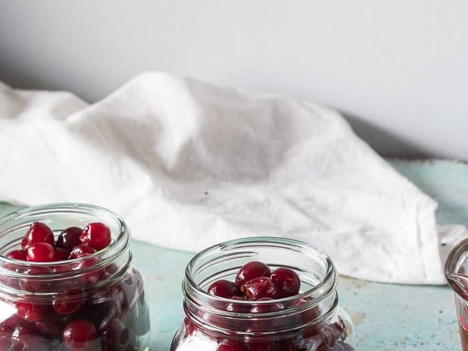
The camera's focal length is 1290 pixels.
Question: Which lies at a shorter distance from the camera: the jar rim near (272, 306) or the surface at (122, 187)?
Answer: the jar rim near (272, 306)

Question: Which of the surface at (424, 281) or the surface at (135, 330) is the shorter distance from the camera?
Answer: the surface at (135, 330)

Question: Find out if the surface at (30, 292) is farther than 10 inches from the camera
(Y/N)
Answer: Y

